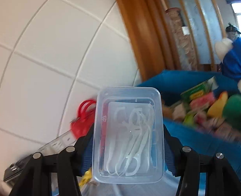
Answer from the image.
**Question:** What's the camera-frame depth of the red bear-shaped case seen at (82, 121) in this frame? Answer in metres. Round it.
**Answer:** 0.56

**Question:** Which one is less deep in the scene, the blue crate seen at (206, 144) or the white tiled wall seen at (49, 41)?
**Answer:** blue crate

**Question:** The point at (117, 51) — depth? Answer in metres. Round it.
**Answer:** 0.77

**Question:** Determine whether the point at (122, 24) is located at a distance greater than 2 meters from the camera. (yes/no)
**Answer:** no

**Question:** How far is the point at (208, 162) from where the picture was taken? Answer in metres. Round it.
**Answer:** 0.06

